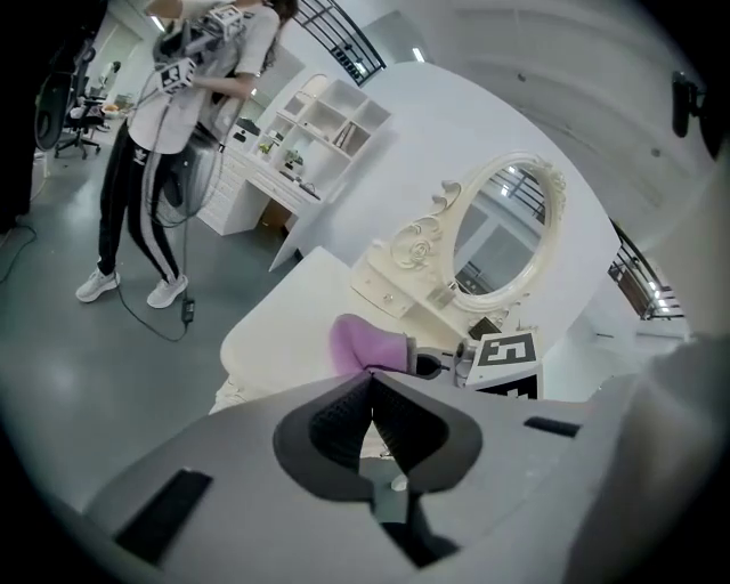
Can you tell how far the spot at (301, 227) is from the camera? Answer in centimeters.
154.2

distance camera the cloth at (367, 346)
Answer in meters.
0.215

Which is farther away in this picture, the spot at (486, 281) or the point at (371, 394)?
spot at (486, 281)

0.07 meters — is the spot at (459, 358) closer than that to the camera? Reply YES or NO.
NO

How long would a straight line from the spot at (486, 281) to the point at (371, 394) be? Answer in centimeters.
356.2

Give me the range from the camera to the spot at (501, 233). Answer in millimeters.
2609

